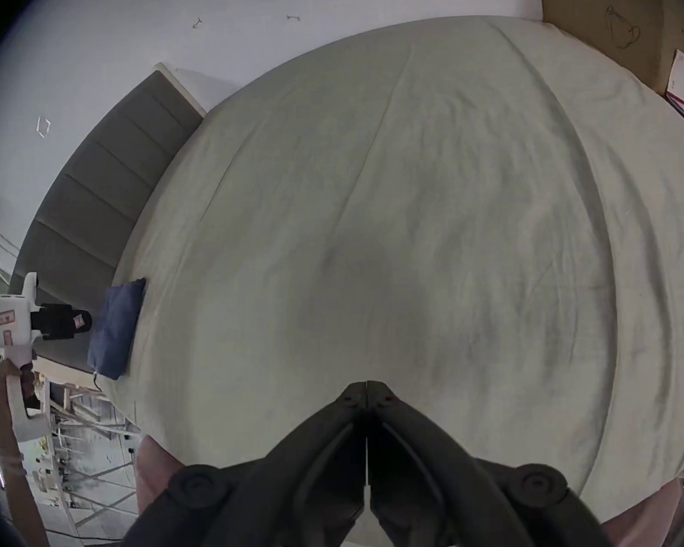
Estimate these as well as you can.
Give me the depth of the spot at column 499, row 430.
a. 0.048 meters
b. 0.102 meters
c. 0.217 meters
b
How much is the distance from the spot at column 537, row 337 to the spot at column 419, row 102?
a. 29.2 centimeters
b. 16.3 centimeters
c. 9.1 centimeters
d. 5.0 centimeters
a
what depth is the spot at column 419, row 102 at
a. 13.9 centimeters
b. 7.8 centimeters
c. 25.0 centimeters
c
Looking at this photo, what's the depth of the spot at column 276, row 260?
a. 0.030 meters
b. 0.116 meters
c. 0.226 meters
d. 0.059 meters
c
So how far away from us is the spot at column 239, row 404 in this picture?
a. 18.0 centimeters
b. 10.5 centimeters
a
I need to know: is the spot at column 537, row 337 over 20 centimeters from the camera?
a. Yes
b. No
b
